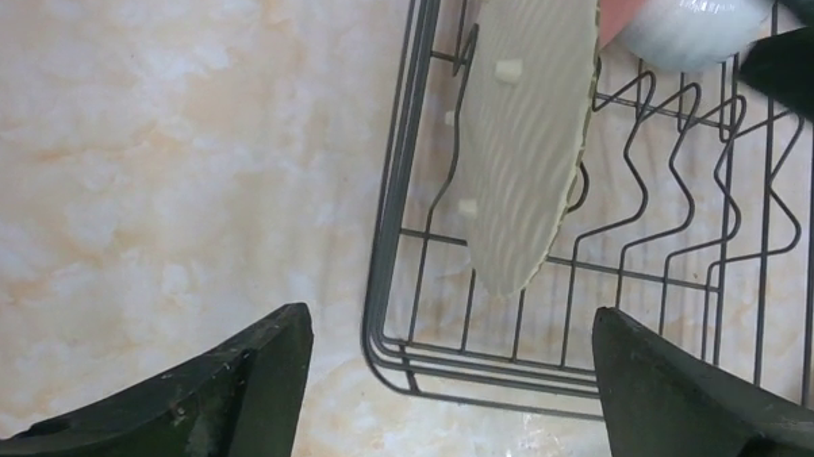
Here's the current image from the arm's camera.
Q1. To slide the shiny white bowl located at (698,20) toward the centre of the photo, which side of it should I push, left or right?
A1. right

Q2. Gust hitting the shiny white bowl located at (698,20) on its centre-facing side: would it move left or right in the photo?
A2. right

